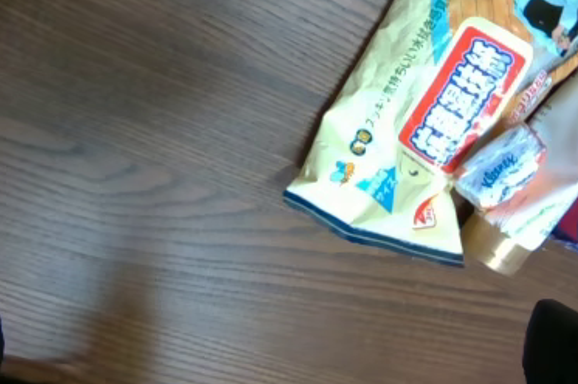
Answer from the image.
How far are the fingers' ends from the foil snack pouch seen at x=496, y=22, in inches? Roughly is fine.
12 inches
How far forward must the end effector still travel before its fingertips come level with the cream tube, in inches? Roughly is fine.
9 inches
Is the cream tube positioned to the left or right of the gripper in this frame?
Right
